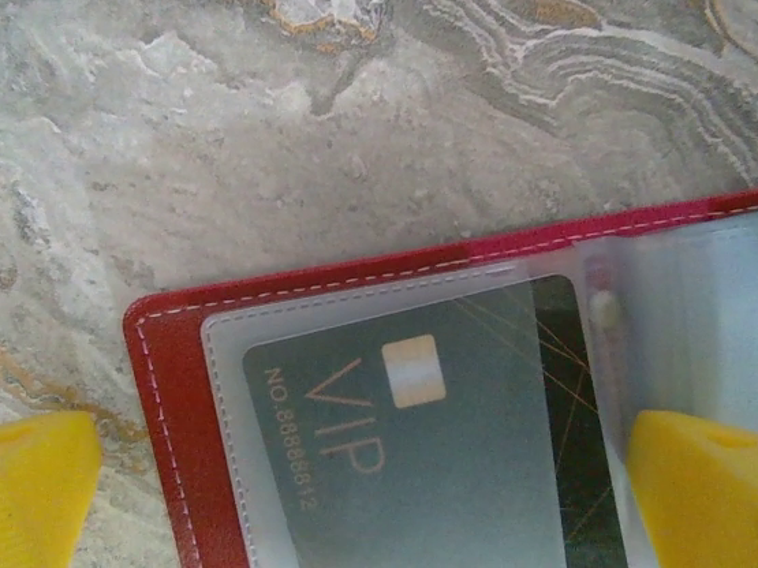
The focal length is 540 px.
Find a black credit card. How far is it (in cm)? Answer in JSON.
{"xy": [418, 452], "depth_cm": 9.1}
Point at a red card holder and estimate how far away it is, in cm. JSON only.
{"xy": [163, 322], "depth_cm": 9.3}
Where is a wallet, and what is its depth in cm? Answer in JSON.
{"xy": [424, 407], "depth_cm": 9.0}
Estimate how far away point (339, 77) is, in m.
0.091
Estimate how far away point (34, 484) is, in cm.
7.7
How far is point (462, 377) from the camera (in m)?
0.089
